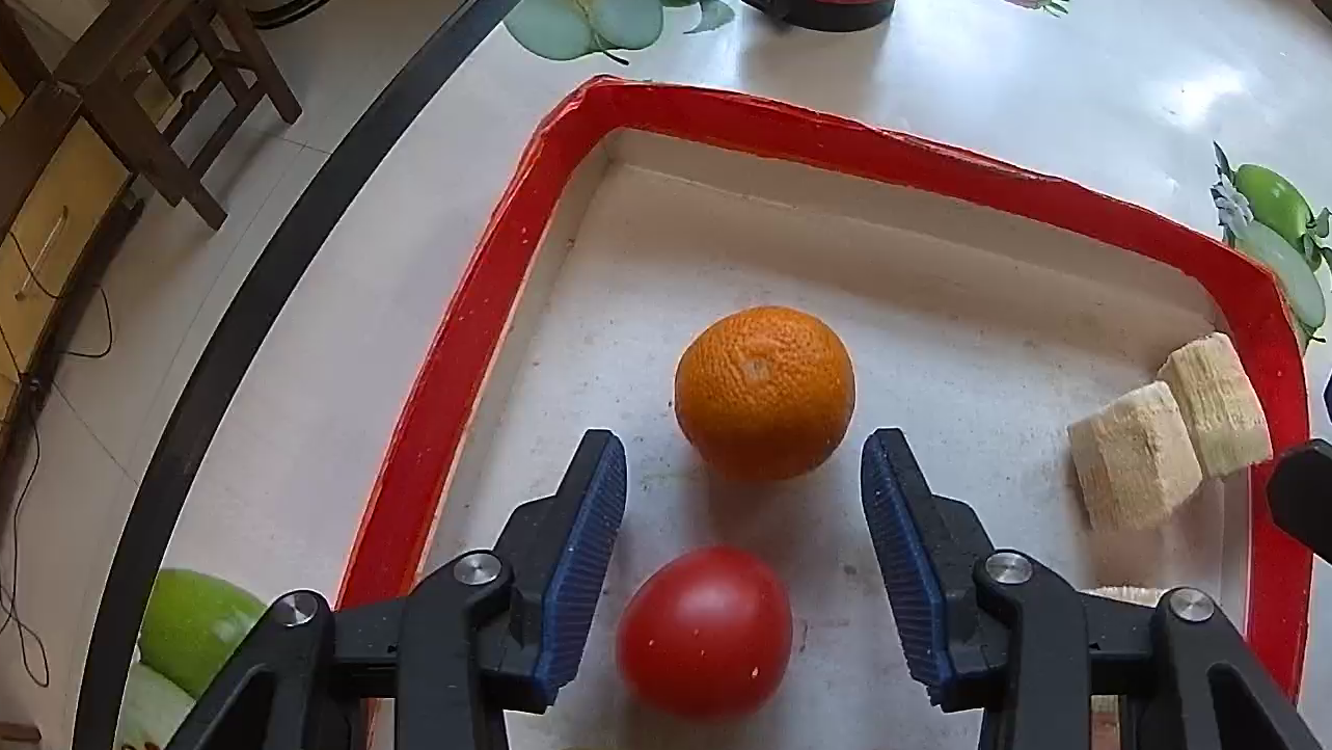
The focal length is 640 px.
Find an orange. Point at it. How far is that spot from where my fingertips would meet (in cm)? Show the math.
Where the fingertips would meet: at (739, 447), depth ≈ 13.1 cm
Orange: at (764, 389), depth ≈ 11.3 cm
Ahead = object depth - fingertip depth = 11.3 - 13.1 = -1.8 cm
Right of the fingertips ≈ 0.4 cm
Down from the fingertips ≈ -1.5 cm
Distance = √(ahead² + right² + down²) = √((-1.8)² + 0.4² + (-1.5)²) = 2.4 cm
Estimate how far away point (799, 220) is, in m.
0.164
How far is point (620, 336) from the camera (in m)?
0.148
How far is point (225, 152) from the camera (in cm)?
110.2
